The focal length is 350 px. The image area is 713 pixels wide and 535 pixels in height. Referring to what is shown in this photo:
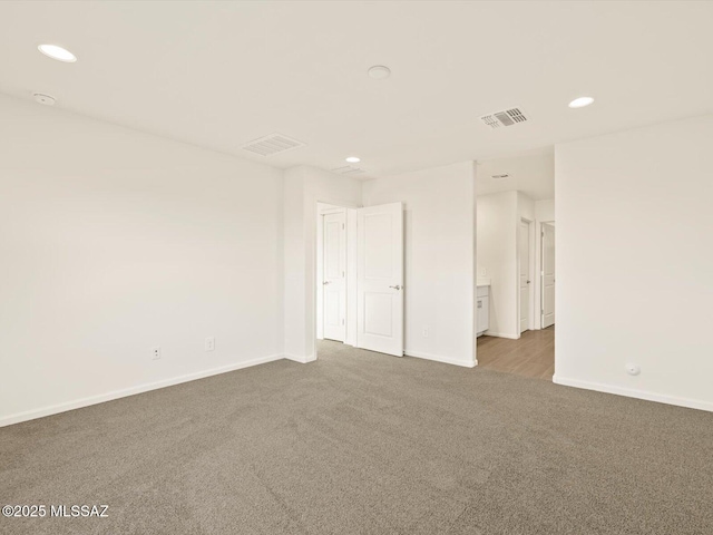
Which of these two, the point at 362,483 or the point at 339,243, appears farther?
the point at 339,243

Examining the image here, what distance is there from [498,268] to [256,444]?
5215mm

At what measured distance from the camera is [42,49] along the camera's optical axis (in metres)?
2.12

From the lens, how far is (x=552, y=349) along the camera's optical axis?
16.9 ft

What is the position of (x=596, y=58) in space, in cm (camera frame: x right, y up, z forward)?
(149, 129, 217)

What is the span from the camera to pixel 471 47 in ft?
6.81

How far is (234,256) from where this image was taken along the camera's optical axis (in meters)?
4.20

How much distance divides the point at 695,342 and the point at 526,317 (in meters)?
3.73

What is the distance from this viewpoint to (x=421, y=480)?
1984 mm

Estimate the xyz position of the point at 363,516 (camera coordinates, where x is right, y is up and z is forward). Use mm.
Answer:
(35, -1213, 1711)

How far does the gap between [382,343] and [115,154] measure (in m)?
3.79

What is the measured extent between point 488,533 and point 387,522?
1.51 feet

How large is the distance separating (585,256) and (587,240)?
0.17m

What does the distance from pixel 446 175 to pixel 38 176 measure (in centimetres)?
411

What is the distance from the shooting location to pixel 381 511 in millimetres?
1750

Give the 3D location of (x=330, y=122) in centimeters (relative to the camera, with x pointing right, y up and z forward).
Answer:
(-24, 131, 316)

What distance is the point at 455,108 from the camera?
2881 mm

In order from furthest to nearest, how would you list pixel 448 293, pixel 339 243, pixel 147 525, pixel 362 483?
pixel 339 243, pixel 448 293, pixel 362 483, pixel 147 525

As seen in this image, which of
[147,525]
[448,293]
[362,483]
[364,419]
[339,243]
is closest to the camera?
[147,525]

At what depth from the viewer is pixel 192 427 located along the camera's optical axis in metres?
2.68

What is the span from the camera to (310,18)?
72.9 inches

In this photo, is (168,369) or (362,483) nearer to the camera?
(362,483)

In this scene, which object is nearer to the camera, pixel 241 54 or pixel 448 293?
pixel 241 54
